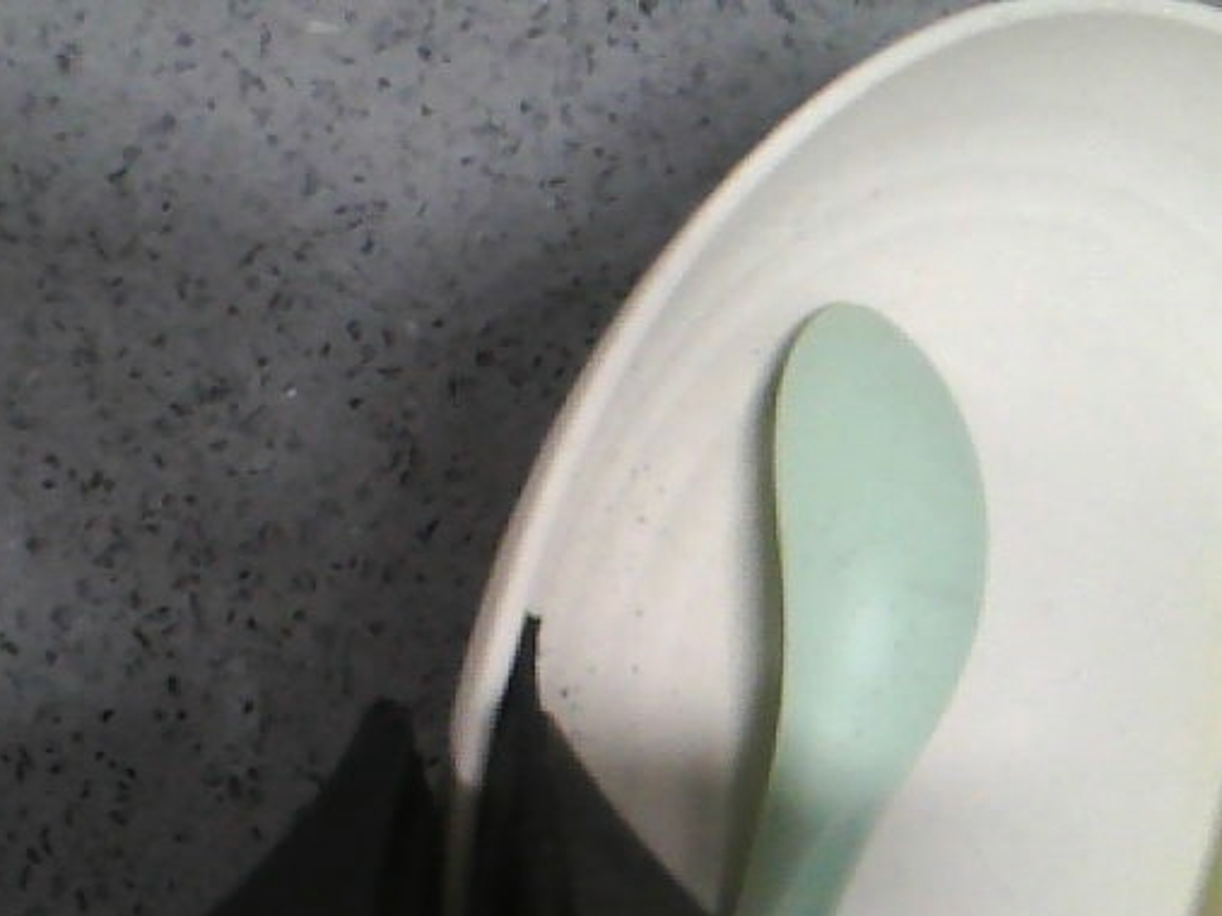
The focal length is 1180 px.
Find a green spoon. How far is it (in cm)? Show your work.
Pixel: (880, 492)
Edge pixels: (848, 878), (893, 325)
Apparent size = sqrt((893 - 848)^2 + (878 - 325)^2) = 555 px
Physical size ≈ 8.3 cm
Depth = focal length * physical size / apparent size = 1180 * 8.3 / 555 = 17.6 cm
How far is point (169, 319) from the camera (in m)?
0.163
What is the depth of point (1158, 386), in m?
0.200
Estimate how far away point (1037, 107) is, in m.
0.165
